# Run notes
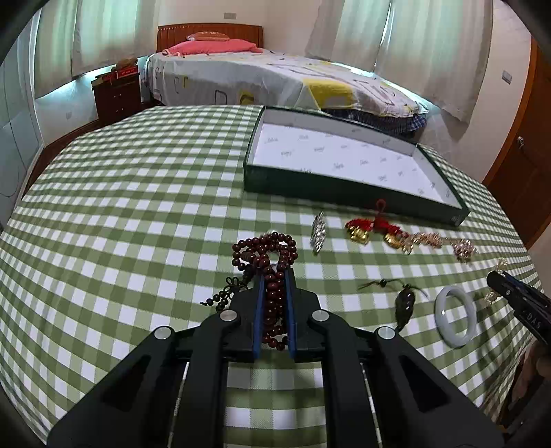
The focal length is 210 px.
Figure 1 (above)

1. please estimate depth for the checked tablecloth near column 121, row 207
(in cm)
18.7 cm.
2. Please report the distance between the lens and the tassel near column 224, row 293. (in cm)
13.5 cm.
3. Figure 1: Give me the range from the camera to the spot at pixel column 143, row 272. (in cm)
14.6 cm.
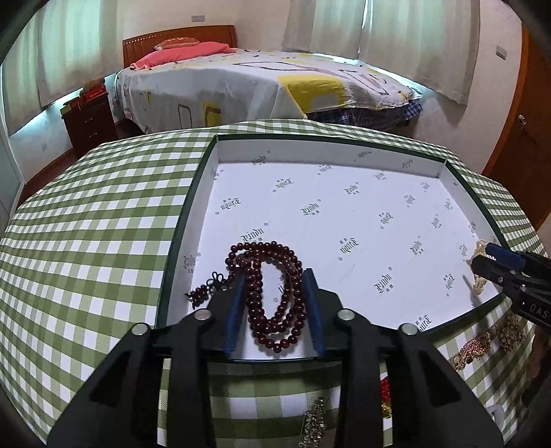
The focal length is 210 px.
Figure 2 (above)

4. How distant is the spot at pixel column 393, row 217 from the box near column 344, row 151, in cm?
9.8 cm.
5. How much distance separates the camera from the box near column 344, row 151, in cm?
23.4 cm.
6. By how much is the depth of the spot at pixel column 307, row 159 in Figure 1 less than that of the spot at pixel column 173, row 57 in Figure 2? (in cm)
92.1 cm.
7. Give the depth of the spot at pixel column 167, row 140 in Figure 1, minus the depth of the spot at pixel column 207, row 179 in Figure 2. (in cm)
10.1 cm.
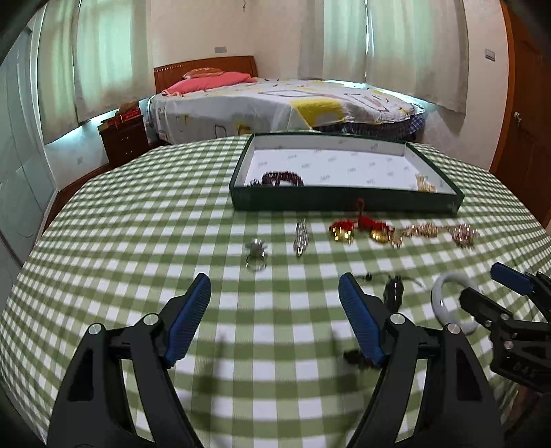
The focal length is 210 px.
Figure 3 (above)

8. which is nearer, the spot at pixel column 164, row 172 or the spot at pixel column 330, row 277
The spot at pixel column 330, row 277.
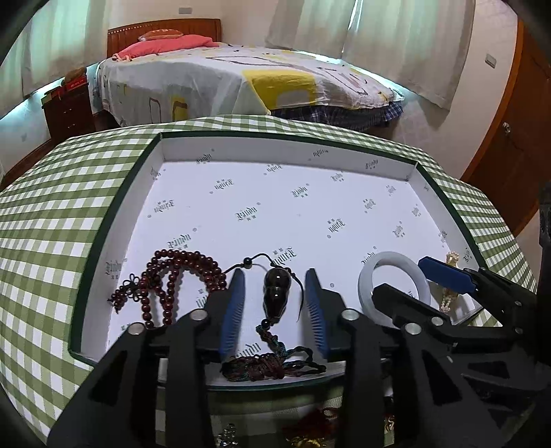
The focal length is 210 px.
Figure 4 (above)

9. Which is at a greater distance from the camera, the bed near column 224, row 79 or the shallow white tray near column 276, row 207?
The bed.
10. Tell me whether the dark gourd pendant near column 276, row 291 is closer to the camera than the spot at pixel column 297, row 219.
Yes.
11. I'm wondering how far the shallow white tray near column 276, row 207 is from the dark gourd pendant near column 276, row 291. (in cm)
8.3 cm.
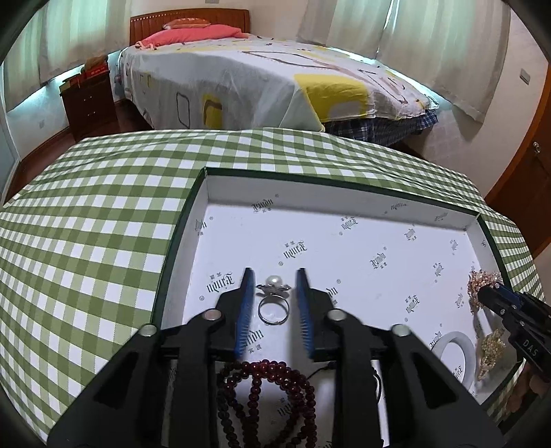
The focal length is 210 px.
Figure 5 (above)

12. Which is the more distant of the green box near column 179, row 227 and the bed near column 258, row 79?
The bed.
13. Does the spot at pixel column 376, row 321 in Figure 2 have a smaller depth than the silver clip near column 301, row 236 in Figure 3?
Yes.
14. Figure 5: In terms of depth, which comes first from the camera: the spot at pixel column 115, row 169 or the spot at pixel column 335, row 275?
The spot at pixel column 335, row 275.
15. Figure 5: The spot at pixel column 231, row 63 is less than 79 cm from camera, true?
Yes.
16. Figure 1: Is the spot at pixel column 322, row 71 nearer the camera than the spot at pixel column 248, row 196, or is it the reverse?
The spot at pixel column 248, row 196.
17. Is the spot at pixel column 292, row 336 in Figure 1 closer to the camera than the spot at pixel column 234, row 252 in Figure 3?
Yes.
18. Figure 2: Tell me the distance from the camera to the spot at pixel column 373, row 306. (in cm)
13.0 cm.
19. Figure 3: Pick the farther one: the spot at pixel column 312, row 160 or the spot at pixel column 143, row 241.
The spot at pixel column 312, row 160.
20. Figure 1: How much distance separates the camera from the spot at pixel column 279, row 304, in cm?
11.2 cm.
